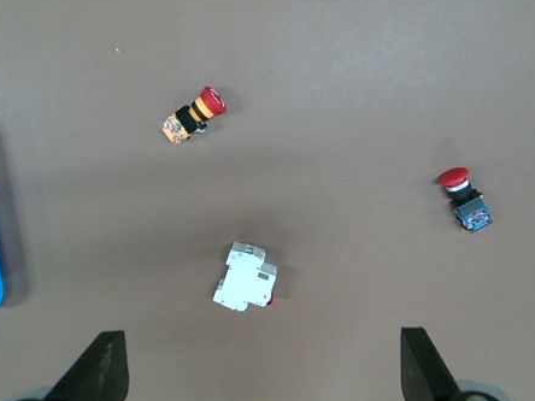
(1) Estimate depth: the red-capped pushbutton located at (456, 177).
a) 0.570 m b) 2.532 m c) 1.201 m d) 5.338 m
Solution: a
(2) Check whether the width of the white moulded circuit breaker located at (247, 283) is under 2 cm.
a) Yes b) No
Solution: b
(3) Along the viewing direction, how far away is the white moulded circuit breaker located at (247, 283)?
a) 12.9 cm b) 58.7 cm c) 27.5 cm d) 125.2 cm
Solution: b
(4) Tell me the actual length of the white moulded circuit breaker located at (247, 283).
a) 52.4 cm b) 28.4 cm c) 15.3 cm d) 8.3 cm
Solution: d
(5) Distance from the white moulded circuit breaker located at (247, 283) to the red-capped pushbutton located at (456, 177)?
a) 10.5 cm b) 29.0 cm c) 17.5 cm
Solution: b
